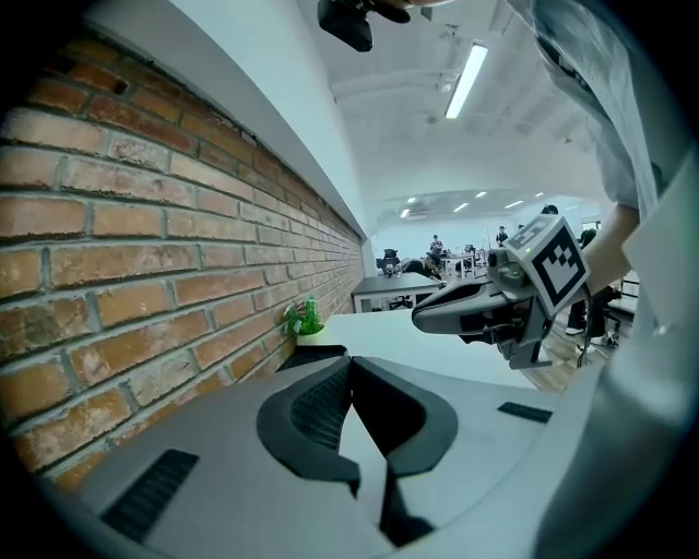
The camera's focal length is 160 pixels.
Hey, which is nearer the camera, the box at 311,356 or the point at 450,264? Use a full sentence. Looking at the box at 311,356 and the point at 450,264, the camera sits closer to the box at 311,356.
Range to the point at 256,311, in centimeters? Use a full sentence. The point at 256,311 lies at roughly 38.0 cm from the camera.
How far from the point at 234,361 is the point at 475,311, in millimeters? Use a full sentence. The direct distance between the point at 475,311 and the point at 234,361 works out to 422 mm.
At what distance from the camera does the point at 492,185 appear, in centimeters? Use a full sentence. The estimated depth of the point at 492,185 from the camera is 262.4 cm.
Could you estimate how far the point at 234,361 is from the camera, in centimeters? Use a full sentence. The camera sees the point at 234,361 at a depth of 28.4 cm.
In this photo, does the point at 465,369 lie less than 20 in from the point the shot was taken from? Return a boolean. true
